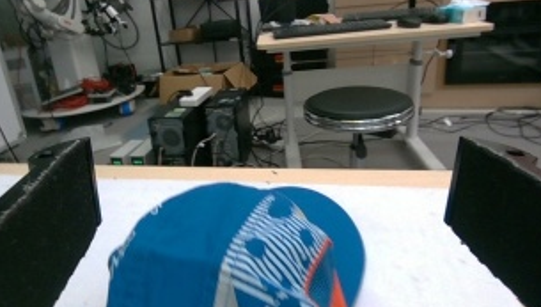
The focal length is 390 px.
Please tell me the depth of the cap @ x=245, y=267 as seen from the camera.
=> about 0.17 m
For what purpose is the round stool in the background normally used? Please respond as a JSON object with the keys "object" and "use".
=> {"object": "stool", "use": "sitting"}
Quick one: depth of the point at x=233, y=256?
=> about 0.17 m
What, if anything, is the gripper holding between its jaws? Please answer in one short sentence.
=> The gripper is not holding anything.
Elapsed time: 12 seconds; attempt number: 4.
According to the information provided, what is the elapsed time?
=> 12 seconds
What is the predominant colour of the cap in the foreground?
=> Blue
Checking: how far is the point at x=4, y=9 from my camera right now?
=> about 2.55 m
Need to know if the point at x=78, y=29 is further from the camera than the point at x=272, y=208.
=> yes
